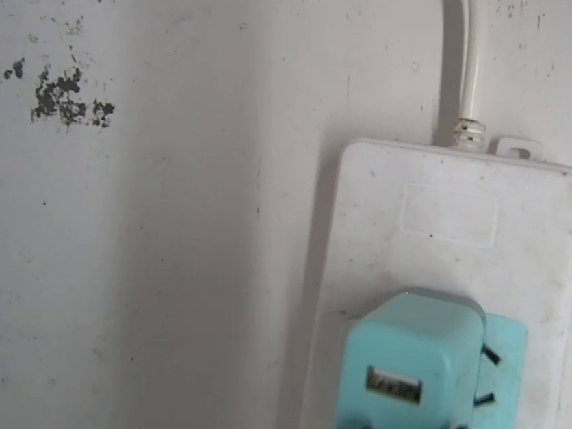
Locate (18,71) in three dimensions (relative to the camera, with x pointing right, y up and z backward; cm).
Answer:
(-12.2, 6.5, -26.1)

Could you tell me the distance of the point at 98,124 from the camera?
0.24 metres

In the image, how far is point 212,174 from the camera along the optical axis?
0.687 ft

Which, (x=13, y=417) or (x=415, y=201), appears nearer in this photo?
(x=415, y=201)

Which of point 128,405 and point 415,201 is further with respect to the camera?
point 128,405

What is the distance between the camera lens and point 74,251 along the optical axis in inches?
9.62

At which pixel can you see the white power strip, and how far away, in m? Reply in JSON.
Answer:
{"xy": [462, 224], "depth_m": 0.130}

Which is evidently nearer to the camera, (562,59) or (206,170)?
(562,59)

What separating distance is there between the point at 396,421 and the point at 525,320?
0.05 metres

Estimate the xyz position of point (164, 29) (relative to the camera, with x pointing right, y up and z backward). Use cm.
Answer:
(-5.0, 7.7, -22.1)

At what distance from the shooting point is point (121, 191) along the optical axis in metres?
0.23

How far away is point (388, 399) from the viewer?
9.6 centimetres

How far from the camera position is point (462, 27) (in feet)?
0.51

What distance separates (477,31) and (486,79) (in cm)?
1.7

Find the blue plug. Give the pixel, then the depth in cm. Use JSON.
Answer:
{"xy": [412, 352], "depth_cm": 9.3}

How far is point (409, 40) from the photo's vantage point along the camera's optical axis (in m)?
0.17

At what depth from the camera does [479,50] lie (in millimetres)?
153

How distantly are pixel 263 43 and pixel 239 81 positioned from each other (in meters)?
0.02

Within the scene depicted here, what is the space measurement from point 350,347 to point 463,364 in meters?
0.02
